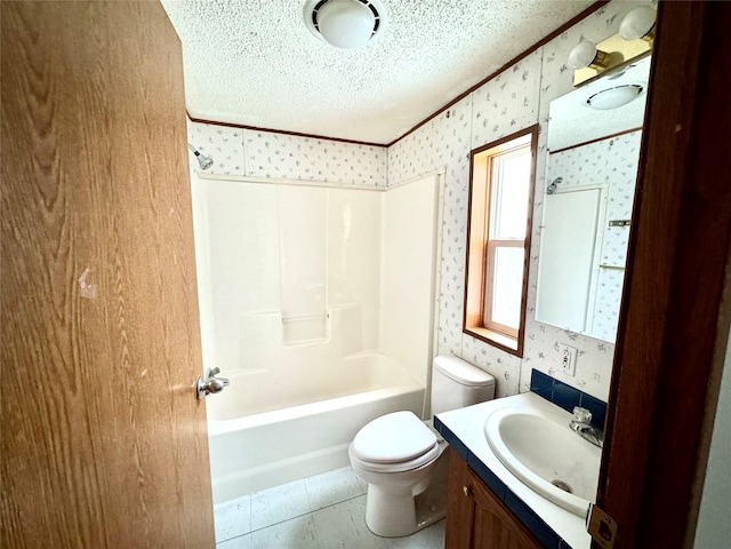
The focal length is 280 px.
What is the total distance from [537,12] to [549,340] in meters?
1.25

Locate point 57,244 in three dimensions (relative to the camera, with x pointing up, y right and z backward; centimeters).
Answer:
(4, -45, -41)

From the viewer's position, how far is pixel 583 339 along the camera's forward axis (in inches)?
42.6

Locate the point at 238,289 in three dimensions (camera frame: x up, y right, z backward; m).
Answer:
(-0.12, -1.01, -2.26)

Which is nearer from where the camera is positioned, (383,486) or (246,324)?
(383,486)

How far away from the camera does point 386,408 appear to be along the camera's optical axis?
6.33 ft

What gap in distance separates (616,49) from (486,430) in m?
1.36

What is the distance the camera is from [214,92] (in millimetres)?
1644

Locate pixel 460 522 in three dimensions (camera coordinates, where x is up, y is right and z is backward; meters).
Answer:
(-0.91, 0.35, -1.05)

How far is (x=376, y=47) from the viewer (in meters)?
1.24

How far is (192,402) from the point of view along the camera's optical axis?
889 millimetres

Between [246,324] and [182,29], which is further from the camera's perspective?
[246,324]

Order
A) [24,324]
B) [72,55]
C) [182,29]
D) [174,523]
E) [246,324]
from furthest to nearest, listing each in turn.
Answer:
[246,324] → [182,29] → [174,523] → [72,55] → [24,324]

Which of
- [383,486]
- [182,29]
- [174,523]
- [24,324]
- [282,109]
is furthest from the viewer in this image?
[282,109]

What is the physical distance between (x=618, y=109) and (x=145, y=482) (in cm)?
173

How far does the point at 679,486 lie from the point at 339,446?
1.79 m

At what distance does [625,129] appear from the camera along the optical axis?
953 mm

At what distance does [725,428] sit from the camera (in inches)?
14.6

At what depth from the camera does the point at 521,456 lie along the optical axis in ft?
3.54

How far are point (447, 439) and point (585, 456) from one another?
1.47 feet

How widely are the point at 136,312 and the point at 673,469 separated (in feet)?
3.10

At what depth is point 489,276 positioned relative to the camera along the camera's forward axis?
1.64m

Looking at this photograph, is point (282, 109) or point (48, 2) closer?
point (48, 2)
